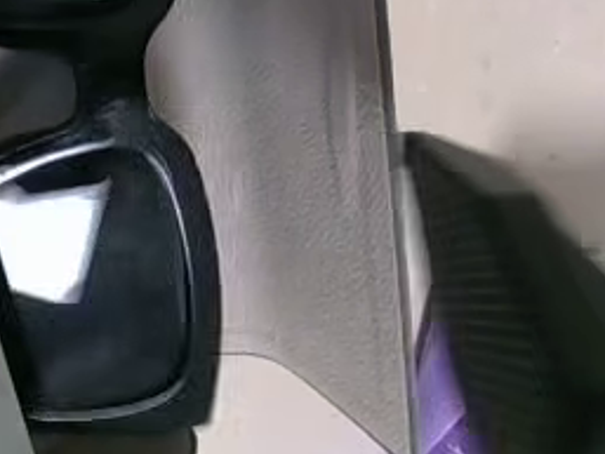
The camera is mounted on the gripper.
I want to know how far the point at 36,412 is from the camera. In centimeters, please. 14.4 cm
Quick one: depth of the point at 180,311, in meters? 0.147 m
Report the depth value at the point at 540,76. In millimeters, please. 247 mm
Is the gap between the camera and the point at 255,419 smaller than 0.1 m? no
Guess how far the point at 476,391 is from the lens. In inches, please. 4.4 in
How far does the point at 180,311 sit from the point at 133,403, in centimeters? 1.7 cm
